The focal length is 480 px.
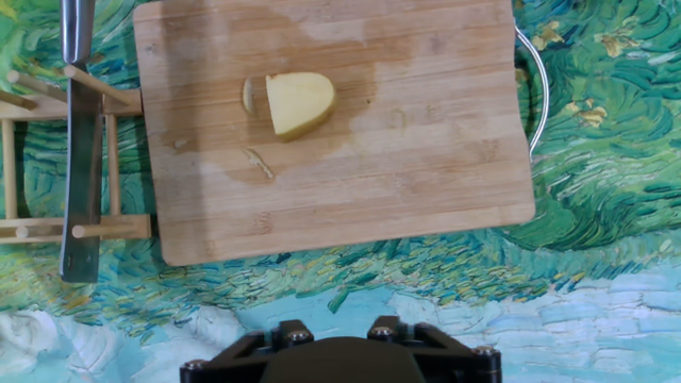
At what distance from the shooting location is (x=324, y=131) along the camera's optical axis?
1.398 ft

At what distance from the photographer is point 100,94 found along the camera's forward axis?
1.306ft

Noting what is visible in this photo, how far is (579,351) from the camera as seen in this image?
0.44 meters

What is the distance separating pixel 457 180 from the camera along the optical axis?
42.6cm

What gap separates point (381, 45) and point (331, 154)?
10.6cm

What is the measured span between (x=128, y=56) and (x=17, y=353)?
0.960 feet

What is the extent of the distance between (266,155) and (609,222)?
317mm

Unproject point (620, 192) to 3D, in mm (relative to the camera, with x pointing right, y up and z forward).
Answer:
(252, 6, 441)

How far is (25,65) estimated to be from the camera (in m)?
0.44

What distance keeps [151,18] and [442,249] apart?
1.091 feet

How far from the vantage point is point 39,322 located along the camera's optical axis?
17.46 inches

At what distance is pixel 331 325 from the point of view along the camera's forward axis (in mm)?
443

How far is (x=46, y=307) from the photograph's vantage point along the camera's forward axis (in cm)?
44.3

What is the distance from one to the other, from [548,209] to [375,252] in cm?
16.3

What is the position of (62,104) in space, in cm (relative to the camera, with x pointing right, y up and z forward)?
(-25.2, 8.4, 43.0)

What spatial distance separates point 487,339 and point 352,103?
247 millimetres

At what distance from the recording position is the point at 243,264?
0.44 meters

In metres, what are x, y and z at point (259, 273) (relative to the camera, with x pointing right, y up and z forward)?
(-0.079, -0.069, 0.443)
